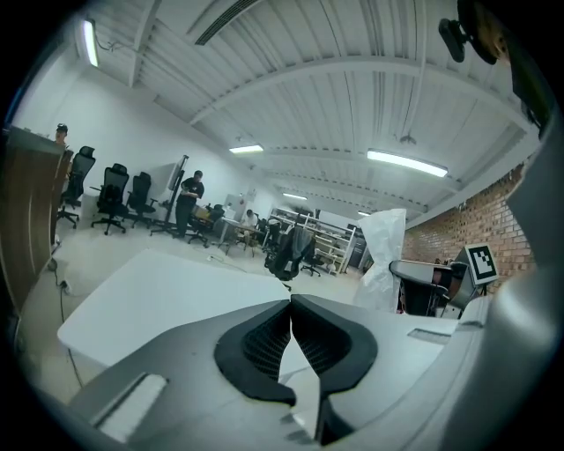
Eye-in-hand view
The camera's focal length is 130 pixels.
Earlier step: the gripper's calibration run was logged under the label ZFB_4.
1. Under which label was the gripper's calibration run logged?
The calibration run was logged under the label ZFB_4.
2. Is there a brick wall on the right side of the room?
Yes, there is.
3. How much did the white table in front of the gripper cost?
Can't tell from the photo.
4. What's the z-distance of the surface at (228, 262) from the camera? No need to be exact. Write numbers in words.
two hundred fifty-two centimetres
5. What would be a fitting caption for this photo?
A wide-angle view past a black-fingered gripper into a bright workspace with office chairs and people.
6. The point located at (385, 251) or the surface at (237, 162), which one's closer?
the point located at (385, 251)
